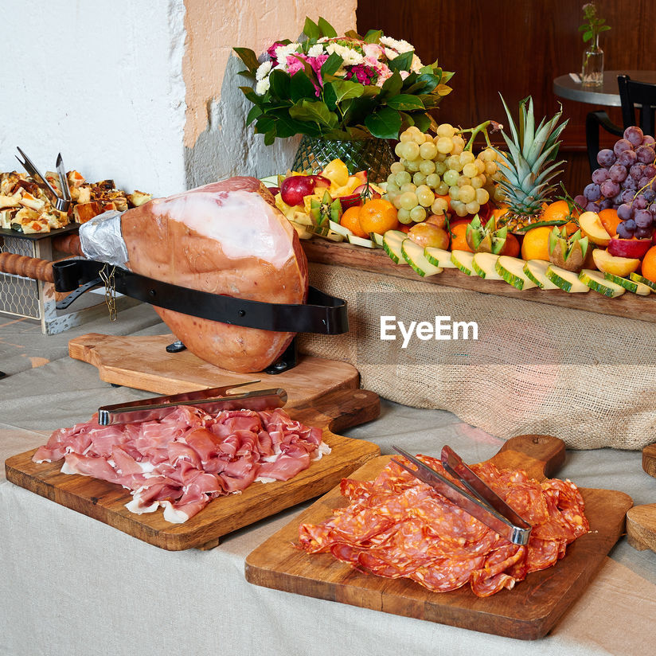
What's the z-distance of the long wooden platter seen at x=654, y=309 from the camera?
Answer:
The camera is 168.7 cm from the long wooden platter seen at x=654, y=309.
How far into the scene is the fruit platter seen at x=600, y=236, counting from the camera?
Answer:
The camera is 175.9 cm from the fruit platter seen at x=600, y=236.
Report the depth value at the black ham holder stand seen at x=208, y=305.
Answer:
I'd say 183.3 cm.
